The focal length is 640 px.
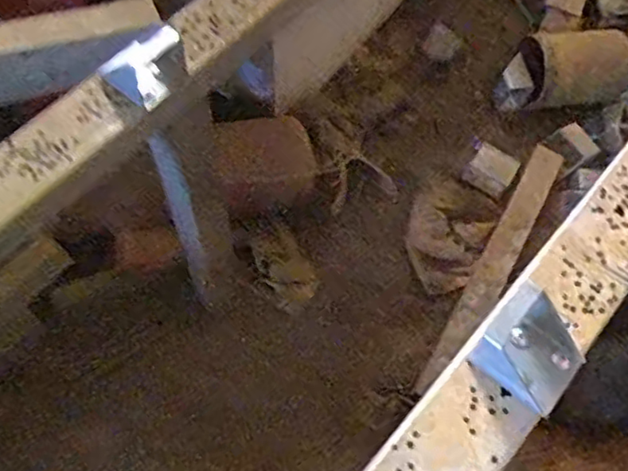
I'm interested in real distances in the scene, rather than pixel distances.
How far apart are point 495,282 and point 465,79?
378 mm

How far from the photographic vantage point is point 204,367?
812mm

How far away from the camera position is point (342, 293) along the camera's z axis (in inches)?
33.99

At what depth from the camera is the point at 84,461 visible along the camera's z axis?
29.09 inches

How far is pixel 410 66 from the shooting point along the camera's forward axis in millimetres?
1055

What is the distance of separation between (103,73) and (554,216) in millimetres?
678

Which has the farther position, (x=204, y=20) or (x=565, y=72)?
(x=565, y=72)

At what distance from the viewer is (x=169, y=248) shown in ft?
2.630

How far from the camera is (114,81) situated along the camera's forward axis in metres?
0.418

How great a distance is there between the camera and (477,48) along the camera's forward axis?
3.459 ft

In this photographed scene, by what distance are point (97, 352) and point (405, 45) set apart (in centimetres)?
67.7

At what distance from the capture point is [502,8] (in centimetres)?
106.6

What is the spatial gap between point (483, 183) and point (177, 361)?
48.5cm

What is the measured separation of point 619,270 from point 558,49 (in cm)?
67.3

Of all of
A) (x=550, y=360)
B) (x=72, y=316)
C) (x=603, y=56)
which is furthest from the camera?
(x=603, y=56)

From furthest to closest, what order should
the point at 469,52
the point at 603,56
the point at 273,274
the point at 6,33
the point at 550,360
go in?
the point at 469,52 → the point at 603,56 → the point at 273,274 → the point at 6,33 → the point at 550,360

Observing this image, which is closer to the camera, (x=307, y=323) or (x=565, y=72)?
(x=307, y=323)

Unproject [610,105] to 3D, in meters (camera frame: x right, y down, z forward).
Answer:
(0.435, -0.191, 0.964)

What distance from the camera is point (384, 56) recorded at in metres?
1.048

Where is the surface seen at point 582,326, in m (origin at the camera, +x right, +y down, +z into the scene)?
(0.147, 0.050, 0.360)

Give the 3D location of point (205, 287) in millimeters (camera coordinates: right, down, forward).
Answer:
(-140, 67, 818)

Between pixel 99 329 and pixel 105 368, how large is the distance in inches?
1.92

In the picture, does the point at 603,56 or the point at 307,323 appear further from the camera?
the point at 603,56
